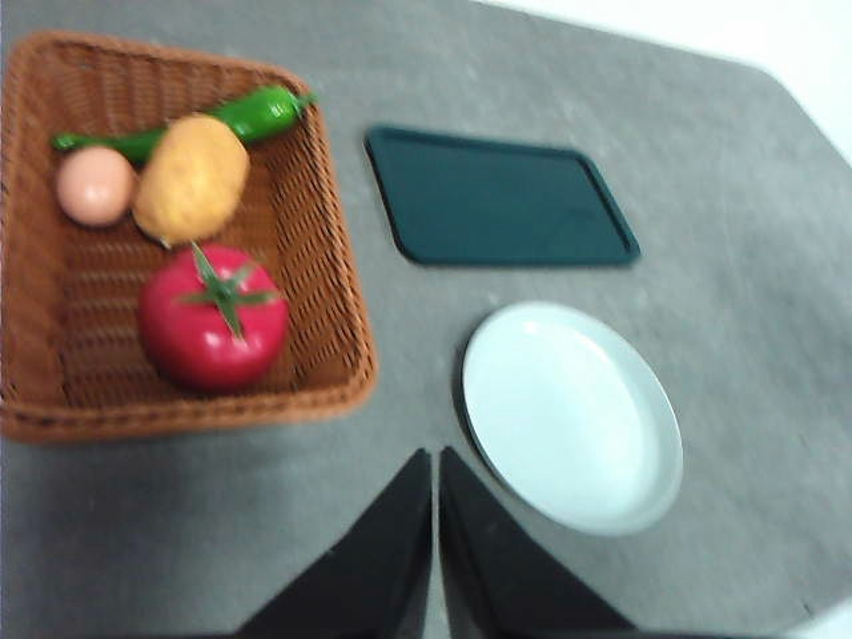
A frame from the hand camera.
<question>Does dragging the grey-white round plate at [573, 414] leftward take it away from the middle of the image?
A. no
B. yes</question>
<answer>A. no</answer>
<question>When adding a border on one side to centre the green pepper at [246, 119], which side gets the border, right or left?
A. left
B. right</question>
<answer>A. left</answer>
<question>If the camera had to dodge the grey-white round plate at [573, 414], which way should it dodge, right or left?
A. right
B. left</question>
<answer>B. left</answer>
